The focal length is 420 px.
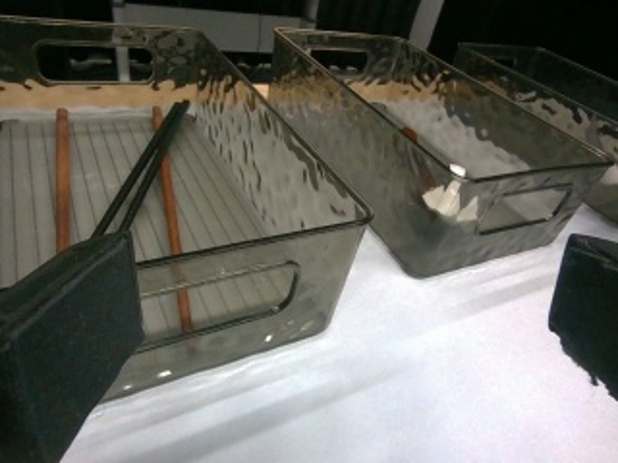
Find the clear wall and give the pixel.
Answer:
[230, 143]

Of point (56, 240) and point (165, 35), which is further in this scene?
point (165, 35)

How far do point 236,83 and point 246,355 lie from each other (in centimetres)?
18.3

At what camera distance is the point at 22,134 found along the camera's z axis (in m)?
0.304

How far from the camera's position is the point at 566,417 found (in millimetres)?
211

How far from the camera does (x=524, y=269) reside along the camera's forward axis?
303 millimetres

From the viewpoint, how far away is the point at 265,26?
165.0 cm

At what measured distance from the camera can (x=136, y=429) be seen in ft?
0.539

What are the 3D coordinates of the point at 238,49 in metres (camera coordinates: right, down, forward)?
(-0.284, -0.733, 1.673)

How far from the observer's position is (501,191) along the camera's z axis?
0.245m

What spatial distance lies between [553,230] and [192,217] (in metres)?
0.265

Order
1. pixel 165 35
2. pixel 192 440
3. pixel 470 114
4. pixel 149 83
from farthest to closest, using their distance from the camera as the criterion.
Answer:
pixel 470 114 > pixel 149 83 > pixel 165 35 > pixel 192 440

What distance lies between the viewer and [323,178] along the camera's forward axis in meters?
0.210

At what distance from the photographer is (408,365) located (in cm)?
21.6

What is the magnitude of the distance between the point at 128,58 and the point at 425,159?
1.587m

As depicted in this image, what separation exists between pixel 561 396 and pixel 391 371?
94 millimetres

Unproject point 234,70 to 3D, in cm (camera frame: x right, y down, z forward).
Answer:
(-5.1, -10.9, 28.3)

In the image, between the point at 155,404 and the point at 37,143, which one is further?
the point at 37,143
